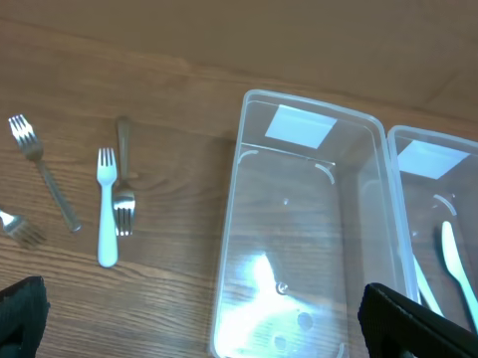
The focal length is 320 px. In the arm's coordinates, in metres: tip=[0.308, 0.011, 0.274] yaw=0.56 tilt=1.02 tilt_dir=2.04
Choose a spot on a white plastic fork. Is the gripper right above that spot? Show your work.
White plastic fork: pixel (108, 170)
Spot straight below the gripper: (160, 354)
Offset right in the image ≈ -0.087 m
Offset up in the image ≈ 0.214 m
Image right, in the arm's axes = (cos(yaw), sin(yaw)) = (cos(0.56), sin(0.56)) = (0.847, 0.531)
Image up, in the arm's axes = (-sin(yaw), cos(yaw)) = (-0.531, 0.847)
Move = offset right × image right + offset up × image up = -0.087 × (0.847, 0.531) + 0.214 × (-0.531, 0.847) = (-0.187, 0.135) m
Goal = tip + move = (0.308, 0.011) + (-0.187, 0.135) = (0.121, 0.146) m
Distance to move = √((-0.187)² + 0.135²) = 0.231 m
Lined up (within 0.02 m)? 0.231 ≥ 0.02, so no
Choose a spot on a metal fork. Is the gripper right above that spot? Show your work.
Metal fork: pixel (30, 145)
Spot straight below the gripper: (160, 354)
Offset right in the image ≈ -0.194 m
Offset up in the image ≈ 0.243 m
Image right, in the arm's axes = (cos(yaw), sin(yaw)) = (cos(0.56), sin(0.56)) = (0.847, 0.531)
Image up, in the arm's axes = (-sin(yaw), cos(yaw)) = (-0.531, 0.847)
Move = offset right × image right + offset up × image up = -0.194 × (0.847, 0.531) + 0.243 × (-0.531, 0.847) = (-0.293, 0.103) m
Goal = tip + move = (0.308, 0.011) + (-0.293, 0.103) = (0.015, 0.114) m
Distance to move = √((-0.293)² + 0.103²) = 0.311 m
Lined up (within 0.02 m)? 0.311 ≥ 0.02, so no
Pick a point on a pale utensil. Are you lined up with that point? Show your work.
Pale utensil: pixel (122, 193)
Spot straight below the gripper: (160, 354)
Offset right in the image ≈ -0.062 m
Offset up in the image ≈ 0.182 m
Image right, in the arm's axes = (cos(yaw), sin(yaw)) = (cos(0.56), sin(0.56)) = (0.847, 0.531)
Image up, in the arm's axes = (-sin(yaw), cos(yaw)) = (-0.531, 0.847)
Move = offset right × image right + offset up × image up = -0.062 × (0.847, 0.531) + 0.182 × (-0.531, 0.847) = (-0.149, 0.121) m
Goal = tip + move = (0.308, 0.011) + (-0.149, 0.121) = (0.159, 0.132) m
Distance to move = √((-0.149)² + 0.121²) = 0.192 m
Lined up (within 0.02 m)? 0.192 ≥ 0.02, so no
